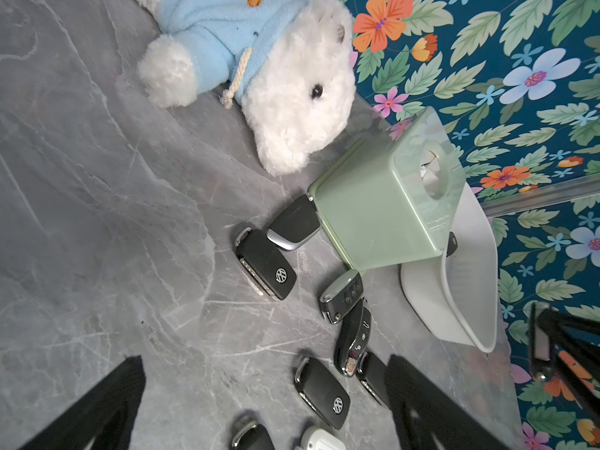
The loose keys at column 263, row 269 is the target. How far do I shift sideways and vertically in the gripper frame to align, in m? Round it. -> 0.01 left / 0.04 down
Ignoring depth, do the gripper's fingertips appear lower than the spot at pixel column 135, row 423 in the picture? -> no
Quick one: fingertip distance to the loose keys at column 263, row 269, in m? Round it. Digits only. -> 0.13
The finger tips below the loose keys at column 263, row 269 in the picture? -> yes
